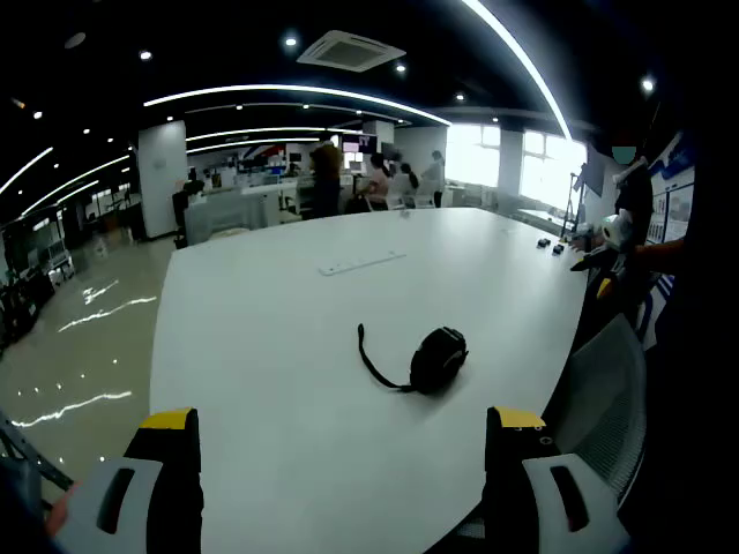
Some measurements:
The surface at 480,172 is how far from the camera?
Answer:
roughly 468 cm
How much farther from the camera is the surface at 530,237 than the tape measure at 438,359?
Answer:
roughly 95 cm
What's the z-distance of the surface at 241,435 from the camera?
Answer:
roughly 25 cm
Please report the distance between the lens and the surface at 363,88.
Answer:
roughly 364 cm
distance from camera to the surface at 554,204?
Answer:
roughly 345 cm
